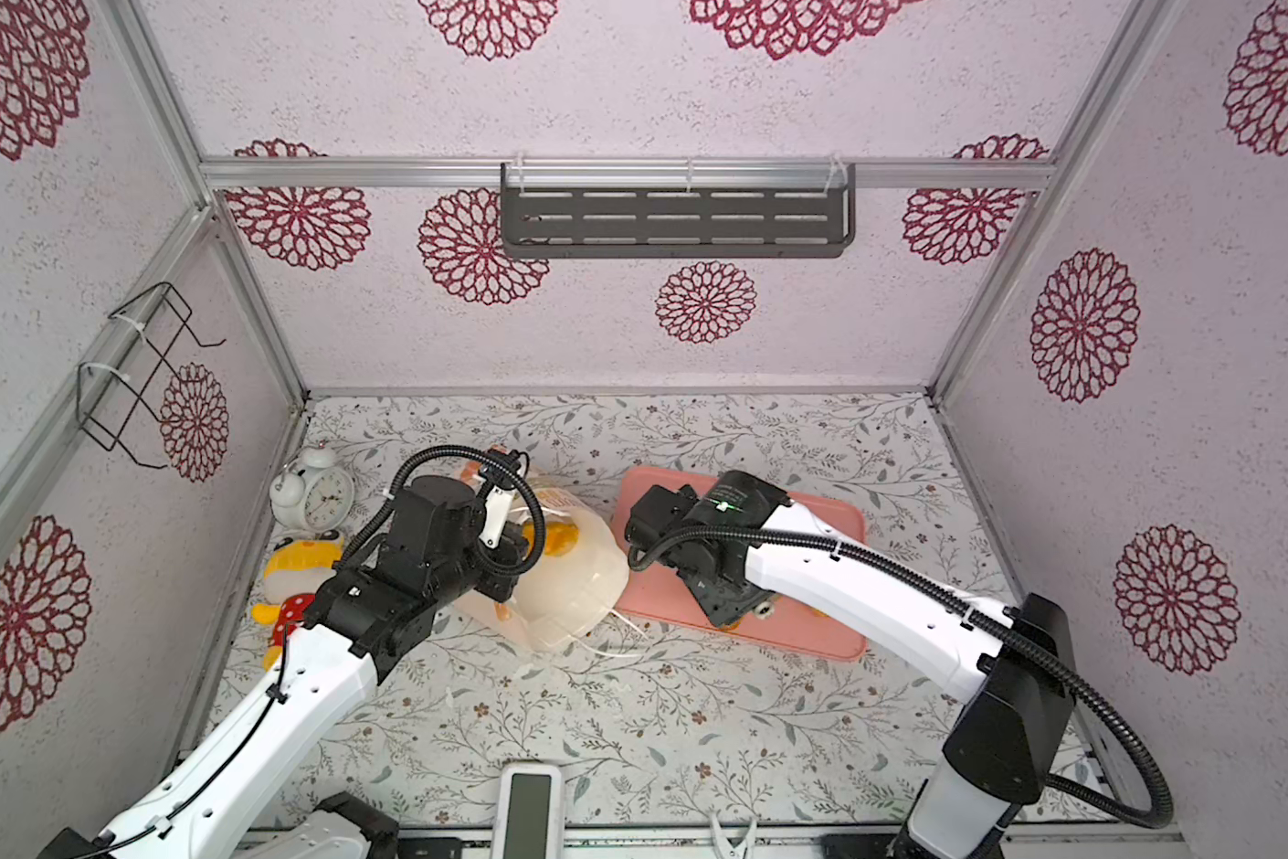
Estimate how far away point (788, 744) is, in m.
0.86
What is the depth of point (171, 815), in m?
0.41
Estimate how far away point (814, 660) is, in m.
0.92
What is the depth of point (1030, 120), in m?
0.91
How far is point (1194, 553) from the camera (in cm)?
77.1
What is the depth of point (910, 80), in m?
0.87
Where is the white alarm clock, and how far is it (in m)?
(317, 495), 0.999 m
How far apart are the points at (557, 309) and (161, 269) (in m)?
0.57
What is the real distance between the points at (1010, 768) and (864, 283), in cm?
84.4
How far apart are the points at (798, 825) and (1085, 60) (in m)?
1.00
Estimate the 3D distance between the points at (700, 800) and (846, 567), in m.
0.45
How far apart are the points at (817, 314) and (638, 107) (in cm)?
47.8
